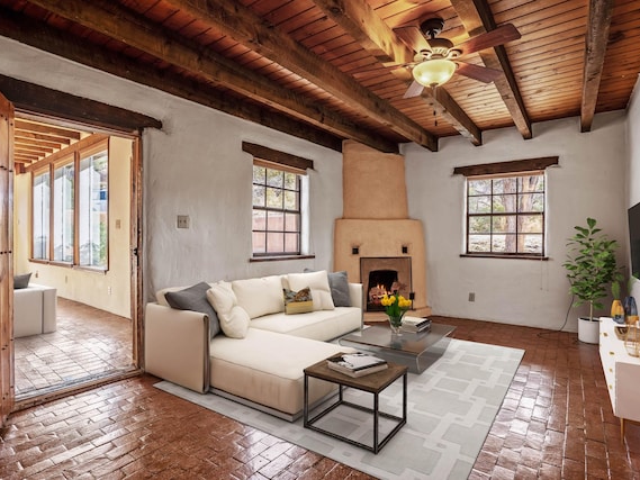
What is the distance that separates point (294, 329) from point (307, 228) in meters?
2.17

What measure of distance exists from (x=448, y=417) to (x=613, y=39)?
3.16 m

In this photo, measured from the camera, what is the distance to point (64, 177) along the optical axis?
6826 millimetres

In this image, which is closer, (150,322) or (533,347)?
(150,322)

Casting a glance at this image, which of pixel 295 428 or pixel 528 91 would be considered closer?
pixel 295 428

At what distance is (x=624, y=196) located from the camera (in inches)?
194

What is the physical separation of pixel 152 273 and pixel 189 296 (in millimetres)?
596

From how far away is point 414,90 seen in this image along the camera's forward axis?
3.13 m

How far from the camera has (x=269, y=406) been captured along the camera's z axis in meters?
2.66

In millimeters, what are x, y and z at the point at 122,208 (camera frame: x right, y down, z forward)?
(-2852, -455, 5540)

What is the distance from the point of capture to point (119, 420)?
2539 mm

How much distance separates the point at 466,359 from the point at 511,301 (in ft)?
7.00

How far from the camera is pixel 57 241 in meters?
7.02

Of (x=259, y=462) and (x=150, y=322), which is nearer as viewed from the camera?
(x=259, y=462)

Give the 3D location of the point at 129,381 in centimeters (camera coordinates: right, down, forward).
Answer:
(-159, 119, 322)

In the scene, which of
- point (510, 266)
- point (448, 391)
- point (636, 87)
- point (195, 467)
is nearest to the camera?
point (195, 467)

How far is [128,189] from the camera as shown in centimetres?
541

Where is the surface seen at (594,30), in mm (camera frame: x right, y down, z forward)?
(1789, -1367, 2626)

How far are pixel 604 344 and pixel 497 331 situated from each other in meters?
1.99

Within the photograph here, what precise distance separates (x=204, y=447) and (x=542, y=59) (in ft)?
13.2

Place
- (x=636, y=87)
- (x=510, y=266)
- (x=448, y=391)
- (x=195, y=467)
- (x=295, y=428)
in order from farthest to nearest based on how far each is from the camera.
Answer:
1. (x=510, y=266)
2. (x=636, y=87)
3. (x=448, y=391)
4. (x=295, y=428)
5. (x=195, y=467)

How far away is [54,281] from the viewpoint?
23.2 feet

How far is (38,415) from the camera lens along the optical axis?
8.52 feet
